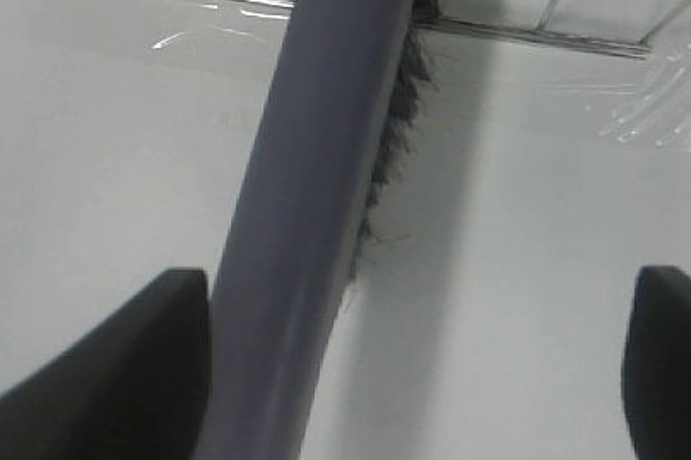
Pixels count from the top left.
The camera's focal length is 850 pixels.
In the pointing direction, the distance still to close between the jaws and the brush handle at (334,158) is 9.4 centimetres.
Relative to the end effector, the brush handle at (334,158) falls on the left.
